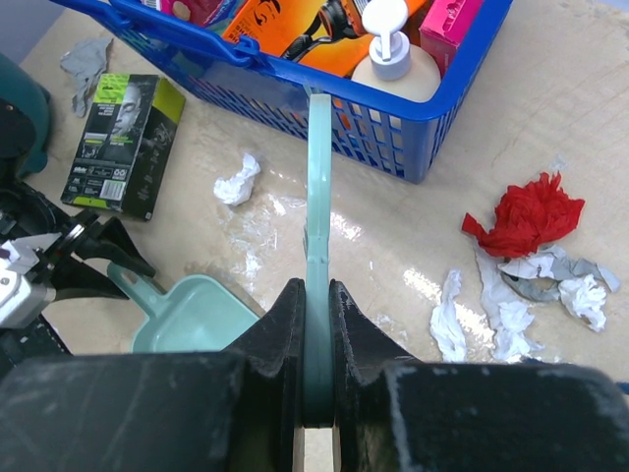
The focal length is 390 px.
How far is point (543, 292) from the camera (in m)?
0.358
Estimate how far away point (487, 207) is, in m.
0.396
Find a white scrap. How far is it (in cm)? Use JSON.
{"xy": [234, 191], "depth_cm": 45.4}
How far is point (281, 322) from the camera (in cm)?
10.0
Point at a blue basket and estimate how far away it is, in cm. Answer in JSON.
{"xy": [396, 140], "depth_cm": 31.0}
